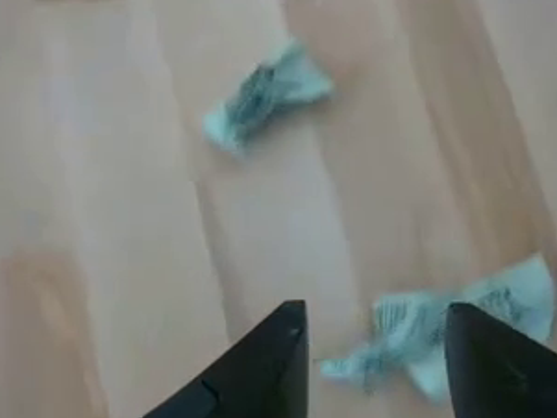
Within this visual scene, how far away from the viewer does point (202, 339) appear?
0.669 ft

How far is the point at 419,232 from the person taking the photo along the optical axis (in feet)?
0.702

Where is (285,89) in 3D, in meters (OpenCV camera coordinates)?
(0.003, -0.042, 0.215)

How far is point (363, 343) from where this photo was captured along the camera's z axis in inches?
8.07

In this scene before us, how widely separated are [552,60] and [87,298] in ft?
0.641

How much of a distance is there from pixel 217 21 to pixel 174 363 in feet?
0.411

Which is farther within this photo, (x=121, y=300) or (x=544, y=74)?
(x=544, y=74)

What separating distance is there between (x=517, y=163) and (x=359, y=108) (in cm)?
6.3

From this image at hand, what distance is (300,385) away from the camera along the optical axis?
0.087 metres

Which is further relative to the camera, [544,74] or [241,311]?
[544,74]

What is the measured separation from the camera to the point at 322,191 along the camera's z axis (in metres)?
0.216

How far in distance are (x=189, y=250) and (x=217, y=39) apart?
0.261ft

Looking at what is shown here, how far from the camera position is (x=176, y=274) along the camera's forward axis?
208 mm

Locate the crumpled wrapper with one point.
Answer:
(441, 324)

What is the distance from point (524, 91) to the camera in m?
0.227

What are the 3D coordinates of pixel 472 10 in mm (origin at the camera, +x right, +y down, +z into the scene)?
(77, -79, 233)

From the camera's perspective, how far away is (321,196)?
215mm
